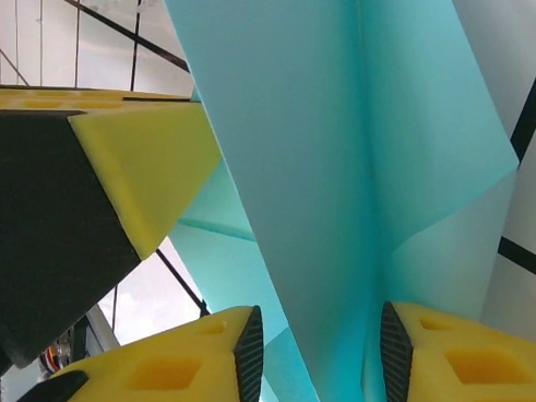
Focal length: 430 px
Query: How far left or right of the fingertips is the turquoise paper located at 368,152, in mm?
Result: Right: 12 mm
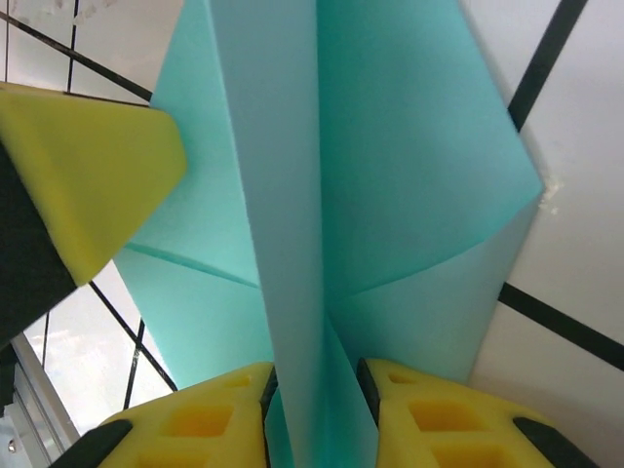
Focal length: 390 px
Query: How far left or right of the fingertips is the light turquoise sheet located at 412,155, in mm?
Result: Right: 19 mm
